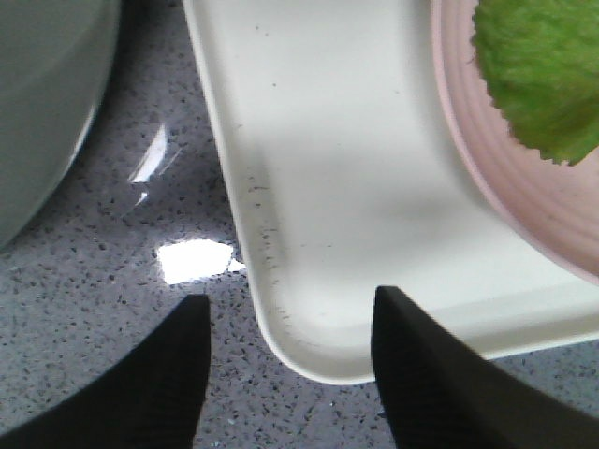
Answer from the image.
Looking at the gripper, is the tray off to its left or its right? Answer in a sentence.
To line up with the tray, the gripper must shift right.
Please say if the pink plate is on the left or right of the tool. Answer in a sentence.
To grasp the pink plate, the jaws have to slide right.
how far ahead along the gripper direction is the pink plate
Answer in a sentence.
Moving straight along its axis, the tool tip reaches the level of the pink plate after 6.7 centimeters.
